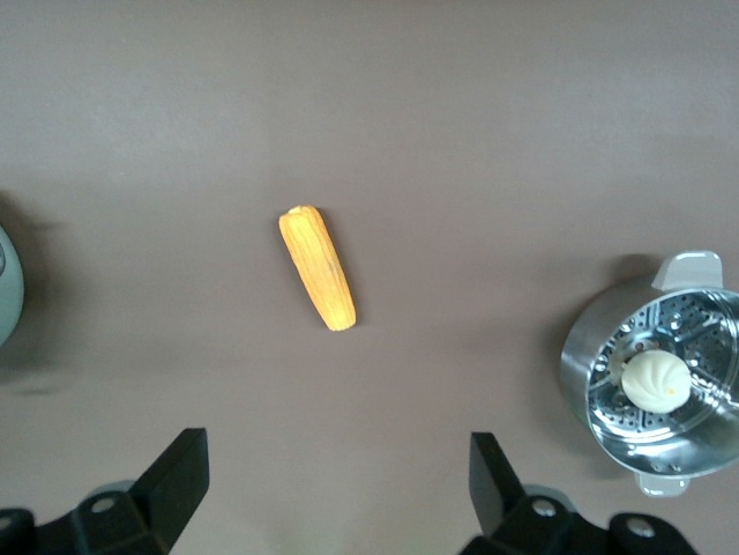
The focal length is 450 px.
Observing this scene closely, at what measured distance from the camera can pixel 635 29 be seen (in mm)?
495

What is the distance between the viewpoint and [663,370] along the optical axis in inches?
21.17

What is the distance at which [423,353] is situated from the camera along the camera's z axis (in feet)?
1.918

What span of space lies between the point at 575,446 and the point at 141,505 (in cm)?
63.3

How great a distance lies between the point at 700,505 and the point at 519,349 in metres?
0.370

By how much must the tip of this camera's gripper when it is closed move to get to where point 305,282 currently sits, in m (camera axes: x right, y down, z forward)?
(-0.068, -0.056, 0.362)

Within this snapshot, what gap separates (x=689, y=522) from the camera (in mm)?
645

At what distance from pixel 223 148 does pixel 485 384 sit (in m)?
0.445

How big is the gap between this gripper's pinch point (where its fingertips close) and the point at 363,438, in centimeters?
47.8

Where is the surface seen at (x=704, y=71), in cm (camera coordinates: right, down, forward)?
(37.9, -23.7, 50.4)

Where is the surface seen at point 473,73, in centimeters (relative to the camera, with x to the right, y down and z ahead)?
(11.5, -23.4, 50.6)

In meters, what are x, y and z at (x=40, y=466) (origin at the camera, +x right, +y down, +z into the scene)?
(-0.468, 0.264, 0.625)

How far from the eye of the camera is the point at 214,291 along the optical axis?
22.33 inches

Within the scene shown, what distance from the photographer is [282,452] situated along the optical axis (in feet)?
2.033

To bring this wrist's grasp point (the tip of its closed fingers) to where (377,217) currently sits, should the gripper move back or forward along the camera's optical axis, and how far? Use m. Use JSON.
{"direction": "forward", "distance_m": 0.381}

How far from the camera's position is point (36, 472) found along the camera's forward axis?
2.059 feet

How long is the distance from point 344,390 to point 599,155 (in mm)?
431

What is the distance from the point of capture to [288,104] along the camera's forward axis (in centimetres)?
51.5

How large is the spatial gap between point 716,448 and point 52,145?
0.894 m

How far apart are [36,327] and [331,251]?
1.339ft

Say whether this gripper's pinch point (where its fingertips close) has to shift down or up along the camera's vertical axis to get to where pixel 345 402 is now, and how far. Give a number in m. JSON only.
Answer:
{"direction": "down", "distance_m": 0.107}

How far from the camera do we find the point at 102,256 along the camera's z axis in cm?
55.7

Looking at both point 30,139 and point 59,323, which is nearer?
point 30,139

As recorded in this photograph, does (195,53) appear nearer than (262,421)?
Yes
